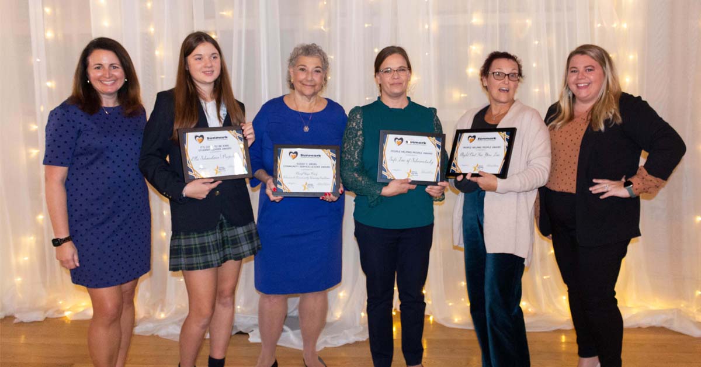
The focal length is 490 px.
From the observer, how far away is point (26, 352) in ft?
10.3

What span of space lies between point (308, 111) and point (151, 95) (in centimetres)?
160

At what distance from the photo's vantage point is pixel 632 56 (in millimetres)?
3457

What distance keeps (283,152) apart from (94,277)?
102 centimetres

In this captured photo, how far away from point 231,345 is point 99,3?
259 centimetres

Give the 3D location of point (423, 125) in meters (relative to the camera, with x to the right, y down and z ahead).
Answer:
(0.37, -0.29, 2.49)

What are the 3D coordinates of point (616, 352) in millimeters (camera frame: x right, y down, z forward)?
(1271, 805, 2350)

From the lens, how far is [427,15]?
3504 millimetres

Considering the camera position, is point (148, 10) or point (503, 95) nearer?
point (503, 95)

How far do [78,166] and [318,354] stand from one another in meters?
1.78

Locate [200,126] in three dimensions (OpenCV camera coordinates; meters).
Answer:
(-0.68, -0.26, 2.25)

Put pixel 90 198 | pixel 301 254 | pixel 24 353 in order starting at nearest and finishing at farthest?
pixel 90 198, pixel 301 254, pixel 24 353

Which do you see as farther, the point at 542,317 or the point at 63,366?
the point at 542,317

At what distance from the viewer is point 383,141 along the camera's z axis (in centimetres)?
235

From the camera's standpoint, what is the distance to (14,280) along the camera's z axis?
3783 millimetres

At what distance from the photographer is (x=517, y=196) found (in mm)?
2328

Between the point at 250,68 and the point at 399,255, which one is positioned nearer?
the point at 399,255

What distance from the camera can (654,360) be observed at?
9.58 feet

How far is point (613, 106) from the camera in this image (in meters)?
2.25

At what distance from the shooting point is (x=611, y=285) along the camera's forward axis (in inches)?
90.8

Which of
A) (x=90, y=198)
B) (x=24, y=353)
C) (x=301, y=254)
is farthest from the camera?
(x=24, y=353)

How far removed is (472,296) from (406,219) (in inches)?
21.4

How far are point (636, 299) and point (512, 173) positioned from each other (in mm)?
2027
